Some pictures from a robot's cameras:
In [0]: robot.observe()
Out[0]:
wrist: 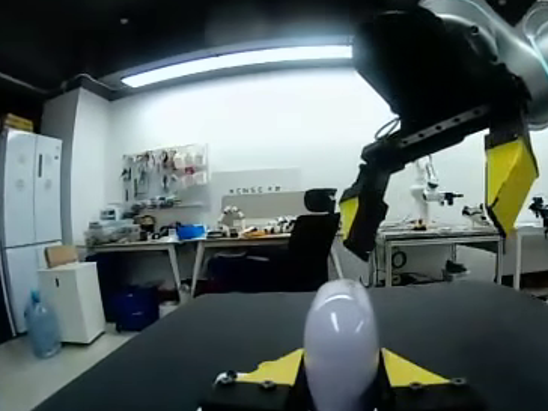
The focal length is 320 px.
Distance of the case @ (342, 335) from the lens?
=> 8 cm
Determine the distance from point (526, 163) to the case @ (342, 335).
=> 11 cm
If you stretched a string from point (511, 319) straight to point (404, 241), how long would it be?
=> 185 cm
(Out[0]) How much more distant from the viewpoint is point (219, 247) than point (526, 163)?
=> 282 cm
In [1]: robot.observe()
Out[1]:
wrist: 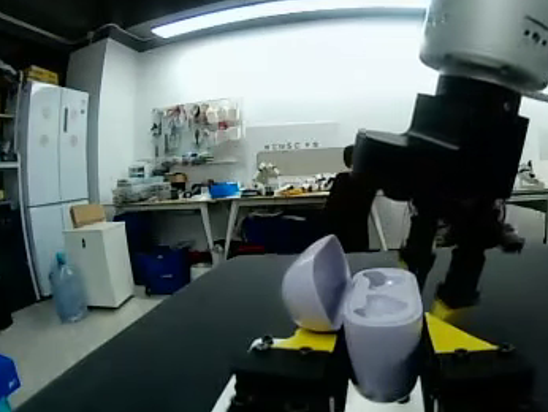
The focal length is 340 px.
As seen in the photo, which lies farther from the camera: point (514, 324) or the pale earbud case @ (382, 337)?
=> point (514, 324)
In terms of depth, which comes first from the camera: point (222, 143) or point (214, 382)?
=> point (214, 382)
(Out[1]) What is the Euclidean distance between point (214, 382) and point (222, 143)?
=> 325 cm
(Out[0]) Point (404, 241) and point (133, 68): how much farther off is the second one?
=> 111 cm
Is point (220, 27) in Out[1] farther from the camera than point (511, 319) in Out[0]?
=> yes
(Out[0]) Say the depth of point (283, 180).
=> 318 cm
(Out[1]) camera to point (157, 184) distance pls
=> 324 cm
